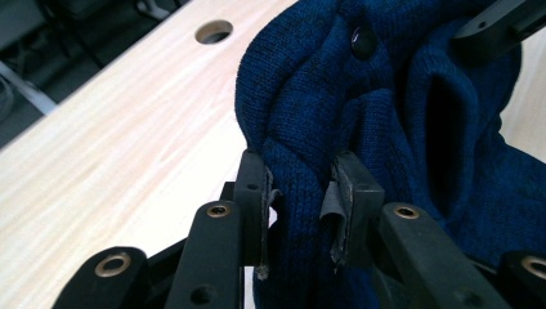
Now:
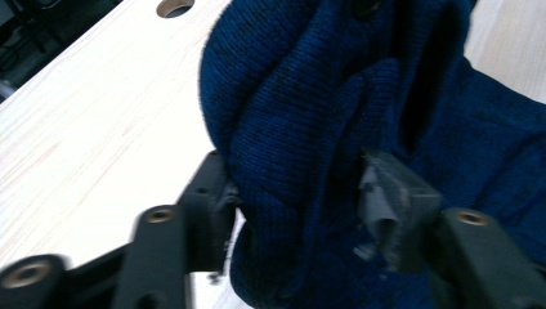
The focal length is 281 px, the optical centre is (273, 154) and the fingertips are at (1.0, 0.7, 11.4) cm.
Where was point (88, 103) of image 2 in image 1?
[127, 125]
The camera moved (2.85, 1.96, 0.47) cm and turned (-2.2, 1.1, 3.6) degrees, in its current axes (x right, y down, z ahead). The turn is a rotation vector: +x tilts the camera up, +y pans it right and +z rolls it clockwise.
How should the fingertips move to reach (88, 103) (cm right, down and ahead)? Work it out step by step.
In image 1: (127, 125)
Lens distortion: small
With the camera's turn undone = (127, 125) rotated by (2.2, -1.1, -3.6) degrees = (118, 123)
Parallax in x = 118 - 88 = 30 px
Pixels from centre = 118 - 273 = -155 px
Depth = (focal length * move right - pixels from centre * move ahead) / parallax = (281 * 2.85 - (-155) * 0.47) / 30 = (800.85 - (-72.85)) / 30 = 873.7 / 30 = 29.1 cm
Right of the camera ~ -19.4 cm
Down from the camera ~ -5.4 cm
From the fingertips = (right, down, depth) - fingertips = (-19.4, -5.4, 29.1) - (1.0, 0.7, 11.4) = (-20.4, -6.1, 17.7) cm
Between the fingers? no
